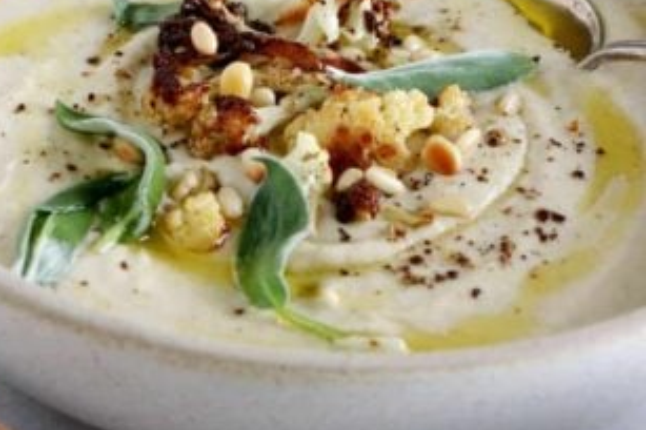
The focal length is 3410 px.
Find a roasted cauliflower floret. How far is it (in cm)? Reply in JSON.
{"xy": [365, 127], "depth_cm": 82.7}
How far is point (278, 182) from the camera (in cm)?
81.0
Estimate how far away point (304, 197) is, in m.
0.808
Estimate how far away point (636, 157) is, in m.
0.840
